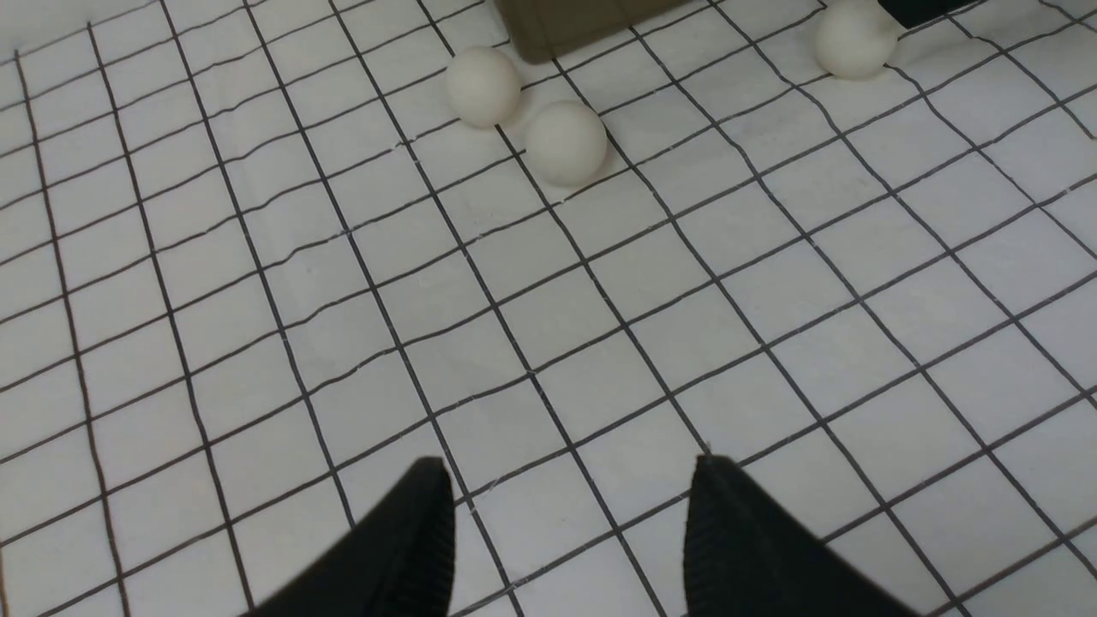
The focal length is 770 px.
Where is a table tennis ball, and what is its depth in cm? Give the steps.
Pixel: (482, 74)
Edge pixels: (483, 47), (483, 128)
Span in pixels = 128 − 47 = 81 px
Real span ≈ 4.0 cm
Distance from the camera = focal length × real span / span in pixels = 770 × 4.0 / 81 = 38.0 cm
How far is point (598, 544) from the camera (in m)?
0.31
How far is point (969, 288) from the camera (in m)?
0.34
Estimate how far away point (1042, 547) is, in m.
0.29
